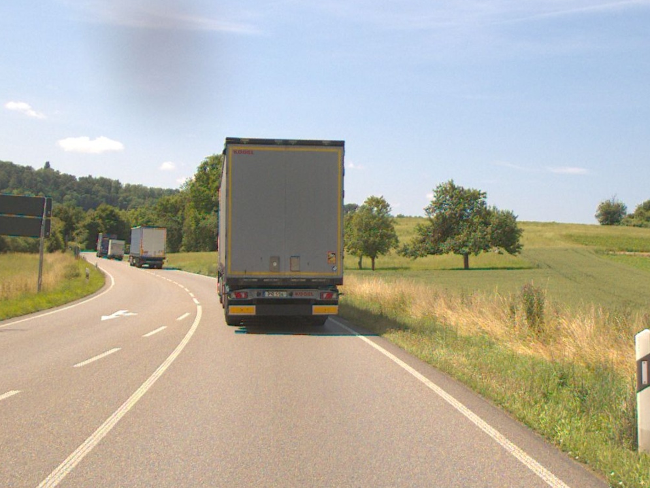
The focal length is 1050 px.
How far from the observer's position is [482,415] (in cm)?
1066

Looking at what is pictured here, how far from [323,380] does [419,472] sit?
19.8ft

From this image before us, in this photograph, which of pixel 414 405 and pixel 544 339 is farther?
pixel 544 339

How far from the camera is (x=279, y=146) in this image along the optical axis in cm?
2197

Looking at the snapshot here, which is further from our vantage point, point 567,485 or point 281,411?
point 281,411

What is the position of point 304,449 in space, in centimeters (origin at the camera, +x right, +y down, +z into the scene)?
(-16, 159, 861)

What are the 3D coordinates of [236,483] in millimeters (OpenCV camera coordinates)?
(-618, 1587, 7338)

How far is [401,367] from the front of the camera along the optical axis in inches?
601

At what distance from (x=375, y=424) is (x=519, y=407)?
1.96 metres

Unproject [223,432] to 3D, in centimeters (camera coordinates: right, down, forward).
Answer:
(-92, 163, 958)

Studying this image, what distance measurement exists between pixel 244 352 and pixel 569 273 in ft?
203

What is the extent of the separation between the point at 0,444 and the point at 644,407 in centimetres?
540

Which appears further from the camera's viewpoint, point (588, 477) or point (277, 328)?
point (277, 328)

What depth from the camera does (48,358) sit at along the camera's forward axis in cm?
1667

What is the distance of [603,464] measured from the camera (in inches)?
315

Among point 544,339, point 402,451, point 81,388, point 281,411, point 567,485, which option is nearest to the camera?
point 567,485

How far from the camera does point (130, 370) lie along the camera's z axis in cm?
1494

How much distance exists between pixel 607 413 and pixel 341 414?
8.74ft

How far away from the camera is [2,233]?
1658 inches

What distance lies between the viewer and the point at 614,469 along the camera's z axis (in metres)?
7.72

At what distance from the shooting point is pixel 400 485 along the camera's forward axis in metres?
7.23

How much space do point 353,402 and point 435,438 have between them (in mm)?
2426

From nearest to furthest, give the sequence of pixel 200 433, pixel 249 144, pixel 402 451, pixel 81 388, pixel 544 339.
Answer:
pixel 402 451, pixel 200 433, pixel 81 388, pixel 544 339, pixel 249 144
